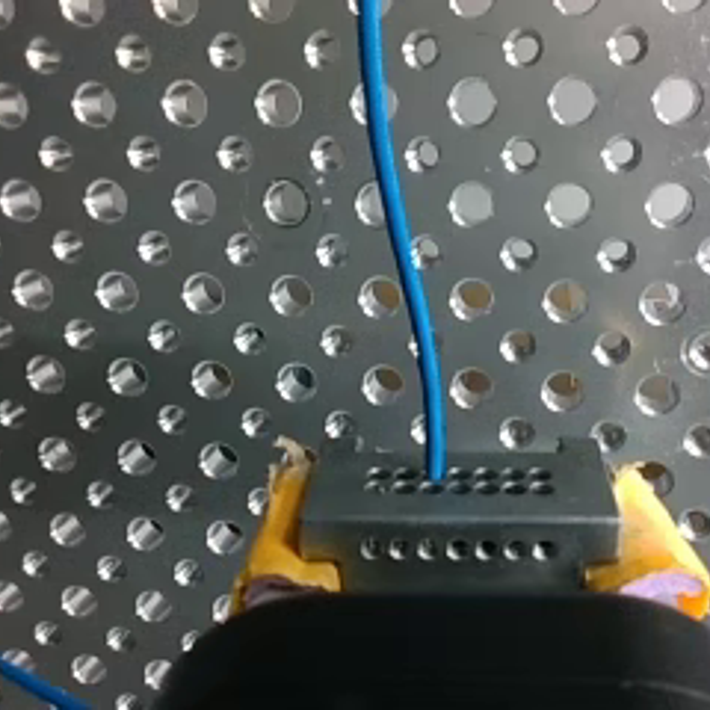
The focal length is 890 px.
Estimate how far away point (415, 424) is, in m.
0.202
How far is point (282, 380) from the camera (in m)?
0.203
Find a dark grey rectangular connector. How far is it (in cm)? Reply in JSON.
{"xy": [504, 528], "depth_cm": 12.3}
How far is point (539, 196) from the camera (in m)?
0.183
